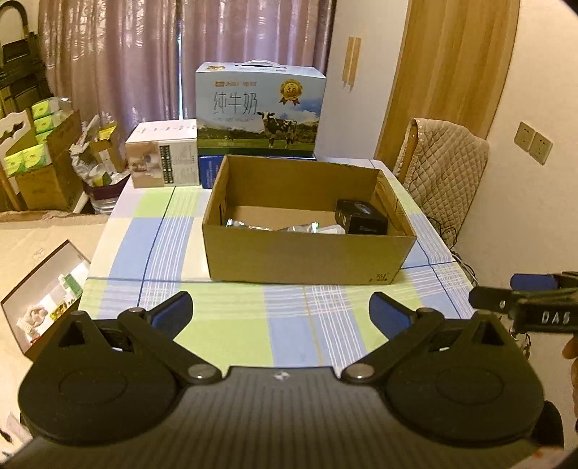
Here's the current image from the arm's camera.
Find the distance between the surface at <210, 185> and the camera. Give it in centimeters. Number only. 64.6
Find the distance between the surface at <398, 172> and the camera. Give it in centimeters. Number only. 87.5
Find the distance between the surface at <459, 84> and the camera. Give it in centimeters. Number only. 68.2
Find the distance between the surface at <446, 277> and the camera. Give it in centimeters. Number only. 50.8
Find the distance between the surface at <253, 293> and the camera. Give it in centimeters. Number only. 44.9
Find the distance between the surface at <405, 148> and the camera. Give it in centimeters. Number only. 81.8
